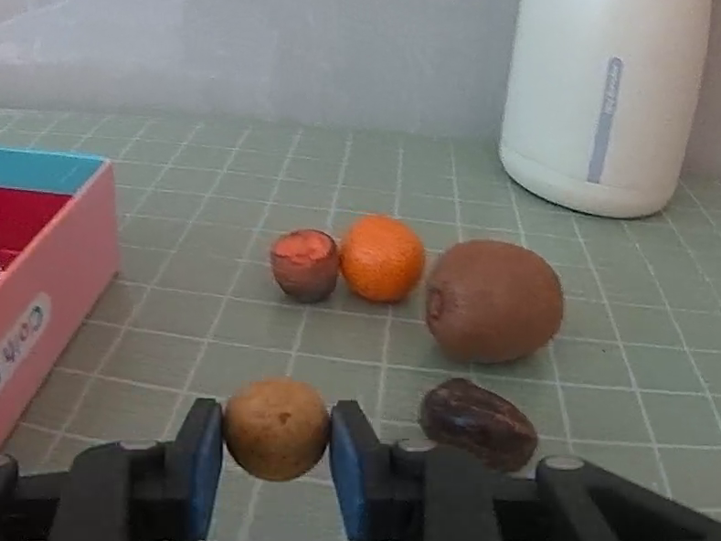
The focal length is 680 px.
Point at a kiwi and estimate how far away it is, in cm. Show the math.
Pixel: (493, 296)
Endpoints: (492, 363), (497, 241)
Span in the image = √((497 − 492)² + (363 − 241)²) = 122 px
Actual span ≈ 4.9 cm
Depth = focal length × actual span / span in the image = 680 × 4.9 / 122 = 27.3 cm
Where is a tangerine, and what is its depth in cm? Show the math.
Pixel: (381, 259)
Endpoints: (362, 297), (400, 222)
Span in the image = √((400 − 362)² + (297 − 222)²) = 84 px
Actual span ≈ 3.8 cm
Depth = focal length × actual span / span in the image = 680 × 3.8 / 84 = 30.8 cm
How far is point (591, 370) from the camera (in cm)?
27.0
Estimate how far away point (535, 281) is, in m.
0.259
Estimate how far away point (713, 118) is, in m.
0.459
